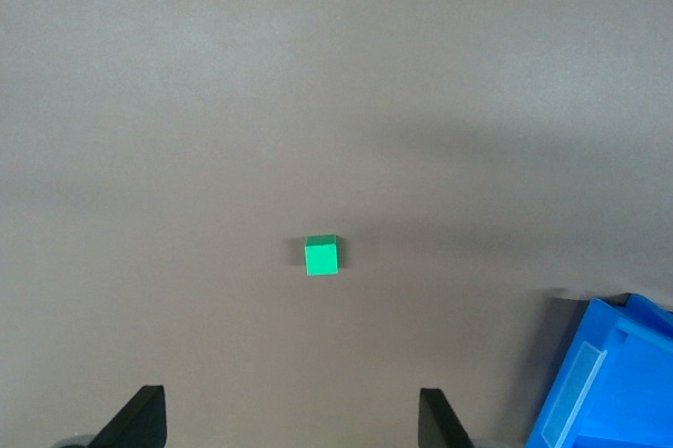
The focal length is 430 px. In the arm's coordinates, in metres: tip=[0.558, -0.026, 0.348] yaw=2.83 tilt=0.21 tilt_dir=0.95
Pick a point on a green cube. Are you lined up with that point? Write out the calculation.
Green cube: at (320, 248)
Spot straight below the gripper: (330, 220)
Error right in the picture: about -0.009 m
Error up in the picture: about -0.025 m
Picture right, in the arm's axes = (cos(yaw), sin(yaw)) = (cos(2.83), sin(2.83)) = (-0.952, 0.307)
Picture up, in the arm's axes = (-sin(yaw), cos(yaw)) = (-0.307, -0.952)
Move = error right * picture right + error up * picture up = -0.009 * (-0.952, 0.307) + (-0.025) * (-0.307, -0.952) = (0.016, 0.021) m
New position = tip + move = (0.558, -0.026) + (0.016, 0.021) = (0.574, -0.005) m
Distance to move = sqrt(0.016^2 + 0.021^2) = 0.026 m
Lined up (within 0.02 m)? 0.026 >= 0.02, so no
